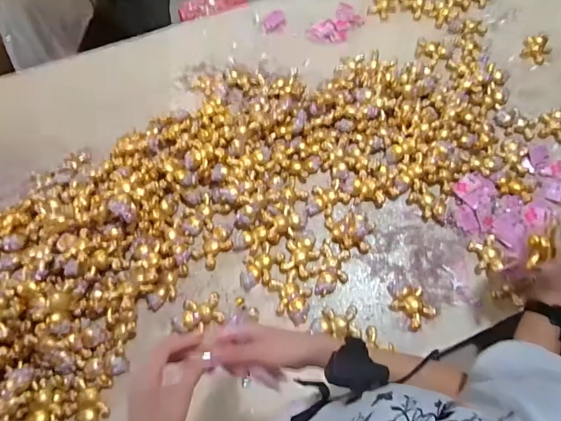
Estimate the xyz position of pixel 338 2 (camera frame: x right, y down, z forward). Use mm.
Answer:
(191, -673, 1226)

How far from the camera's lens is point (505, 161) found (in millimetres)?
952

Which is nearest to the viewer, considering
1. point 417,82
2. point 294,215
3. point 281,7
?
point 294,215

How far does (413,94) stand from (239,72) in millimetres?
517

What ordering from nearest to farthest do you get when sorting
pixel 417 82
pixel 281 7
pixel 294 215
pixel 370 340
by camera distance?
pixel 370 340, pixel 294 215, pixel 417 82, pixel 281 7

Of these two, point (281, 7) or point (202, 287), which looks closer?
point (202, 287)

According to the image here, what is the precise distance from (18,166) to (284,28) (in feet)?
2.787

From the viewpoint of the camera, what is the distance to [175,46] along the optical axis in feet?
3.822

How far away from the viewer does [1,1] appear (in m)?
1.133

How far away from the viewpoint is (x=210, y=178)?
3.157 ft

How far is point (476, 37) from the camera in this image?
3.671 ft

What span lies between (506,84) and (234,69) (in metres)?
0.809

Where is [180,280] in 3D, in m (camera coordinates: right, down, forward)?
(-0.229, 0.161, 0.902)

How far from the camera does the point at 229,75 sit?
3.666 feet

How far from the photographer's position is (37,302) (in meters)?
0.814

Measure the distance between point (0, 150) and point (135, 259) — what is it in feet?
1.701

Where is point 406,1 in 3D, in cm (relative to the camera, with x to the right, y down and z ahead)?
(40.1, -66.2, 118.3)

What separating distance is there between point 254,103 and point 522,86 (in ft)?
2.537

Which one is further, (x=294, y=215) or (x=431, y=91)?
(x=431, y=91)

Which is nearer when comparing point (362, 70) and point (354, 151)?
point (354, 151)

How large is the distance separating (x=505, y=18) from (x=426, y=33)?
294 millimetres

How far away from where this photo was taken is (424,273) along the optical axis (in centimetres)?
87.3

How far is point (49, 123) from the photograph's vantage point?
1099 millimetres
